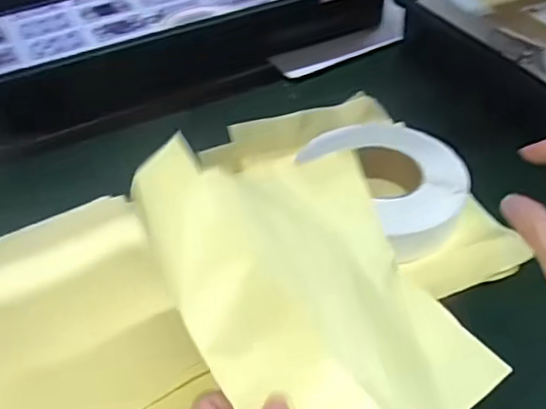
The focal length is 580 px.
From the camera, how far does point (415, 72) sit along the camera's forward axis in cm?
77.3

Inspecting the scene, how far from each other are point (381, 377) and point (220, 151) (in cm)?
35.1

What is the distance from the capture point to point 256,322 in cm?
29.0

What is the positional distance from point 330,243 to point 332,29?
48.1 cm

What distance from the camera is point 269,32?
0.750 meters

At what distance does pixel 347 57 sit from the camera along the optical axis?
2.601 feet

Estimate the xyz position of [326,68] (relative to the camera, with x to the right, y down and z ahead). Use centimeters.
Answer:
(7.1, -17.6, 78.6)

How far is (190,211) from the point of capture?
0.958 feet

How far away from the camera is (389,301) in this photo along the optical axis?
360 mm

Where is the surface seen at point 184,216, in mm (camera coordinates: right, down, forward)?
(-44, 6, 293)

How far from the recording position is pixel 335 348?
0.988 ft

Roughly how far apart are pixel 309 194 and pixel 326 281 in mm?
72

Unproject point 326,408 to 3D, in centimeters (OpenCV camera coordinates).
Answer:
(2.8, 10.5, 28.9)

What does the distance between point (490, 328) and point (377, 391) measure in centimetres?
27.0

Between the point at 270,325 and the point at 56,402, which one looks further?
the point at 56,402

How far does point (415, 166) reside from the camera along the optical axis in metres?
0.569

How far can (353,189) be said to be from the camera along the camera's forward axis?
397mm

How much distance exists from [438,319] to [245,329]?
13.9cm

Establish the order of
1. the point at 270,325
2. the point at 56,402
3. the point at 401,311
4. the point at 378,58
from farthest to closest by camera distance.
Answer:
1. the point at 378,58
2. the point at 56,402
3. the point at 401,311
4. the point at 270,325

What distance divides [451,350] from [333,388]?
0.093 metres

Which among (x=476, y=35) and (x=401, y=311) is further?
(x=476, y=35)

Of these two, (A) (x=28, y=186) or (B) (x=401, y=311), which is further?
(A) (x=28, y=186)

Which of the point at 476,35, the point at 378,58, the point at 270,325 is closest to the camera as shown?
the point at 270,325
